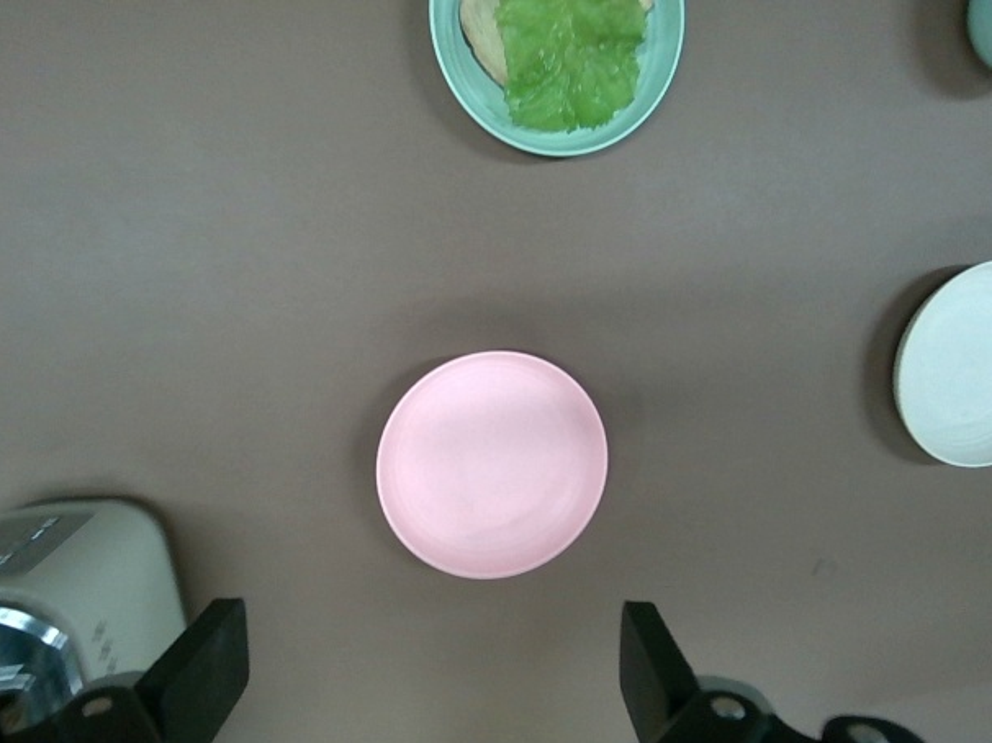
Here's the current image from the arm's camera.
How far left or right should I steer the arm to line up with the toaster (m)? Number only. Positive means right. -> -0.259
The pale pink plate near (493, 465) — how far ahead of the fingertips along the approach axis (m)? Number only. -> 0.393
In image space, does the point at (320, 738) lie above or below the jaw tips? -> below
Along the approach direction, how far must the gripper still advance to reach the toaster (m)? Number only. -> 0.240
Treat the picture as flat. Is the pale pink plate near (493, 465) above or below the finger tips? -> above
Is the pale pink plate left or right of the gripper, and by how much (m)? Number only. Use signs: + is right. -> 0.027
